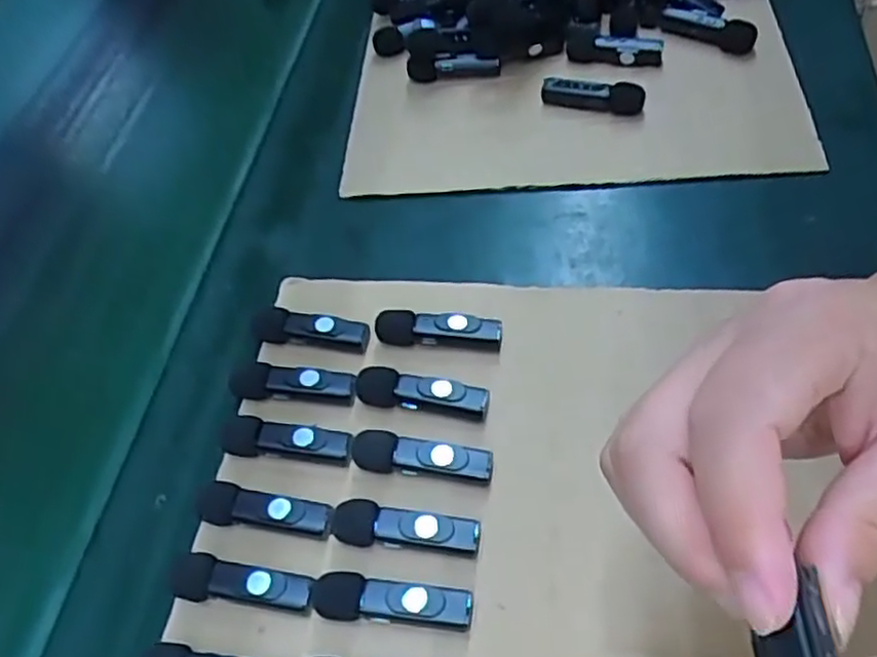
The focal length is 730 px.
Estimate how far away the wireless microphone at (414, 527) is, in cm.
31.9
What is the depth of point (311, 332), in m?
0.384
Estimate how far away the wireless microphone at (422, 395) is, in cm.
35.8
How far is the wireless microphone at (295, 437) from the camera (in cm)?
35.2
